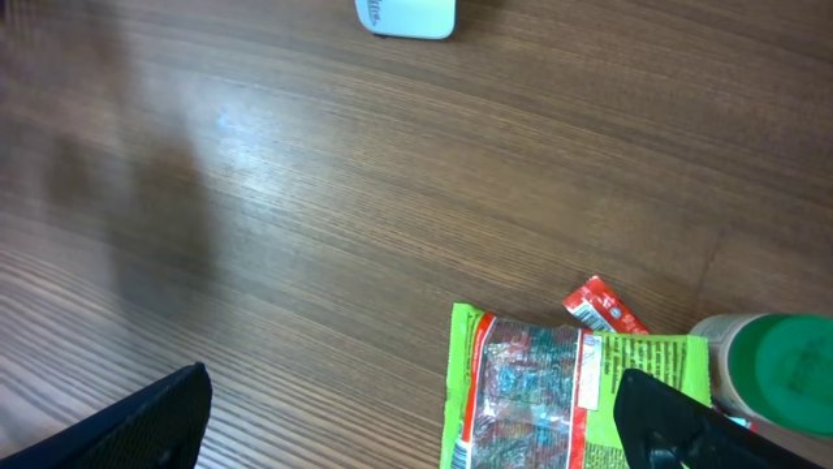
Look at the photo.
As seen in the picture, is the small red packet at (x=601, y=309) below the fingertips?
no

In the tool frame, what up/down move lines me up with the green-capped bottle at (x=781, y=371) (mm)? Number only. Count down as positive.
98

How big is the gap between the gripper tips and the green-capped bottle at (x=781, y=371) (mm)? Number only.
256

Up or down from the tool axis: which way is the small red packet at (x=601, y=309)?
down

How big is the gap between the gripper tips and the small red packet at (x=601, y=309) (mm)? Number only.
267

